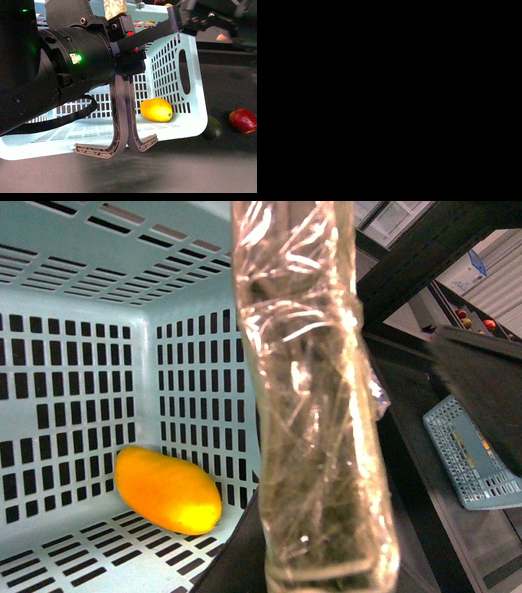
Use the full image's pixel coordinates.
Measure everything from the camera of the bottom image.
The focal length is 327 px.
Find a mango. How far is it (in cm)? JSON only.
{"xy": [167, 490], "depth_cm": 26.3}
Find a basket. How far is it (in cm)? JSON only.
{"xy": [73, 364], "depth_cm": 28.5}
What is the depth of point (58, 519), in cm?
27.5
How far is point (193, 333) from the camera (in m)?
0.290
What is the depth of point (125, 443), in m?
0.319
